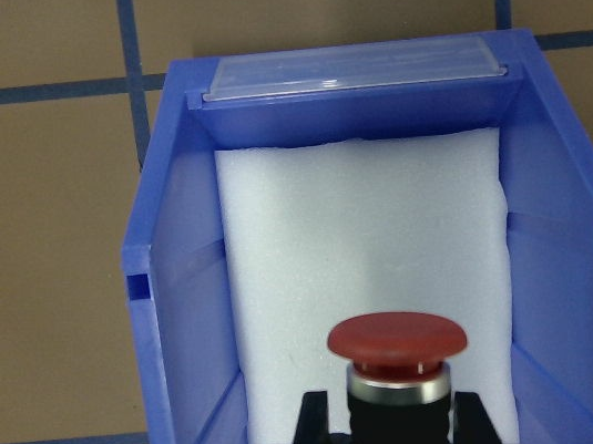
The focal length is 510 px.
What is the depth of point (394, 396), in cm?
13.8
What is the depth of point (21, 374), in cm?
34.8
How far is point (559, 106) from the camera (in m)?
0.242
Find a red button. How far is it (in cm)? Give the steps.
Position in the image: (388, 346)
Endpoints: (328, 346), (466, 346)
Apparent size = 466 − 328 = 138 px
True size ≈ 3.9 cm
Depth = focal length × true size / apparent size = 510 × 3.9 / 138 = 14.4 cm
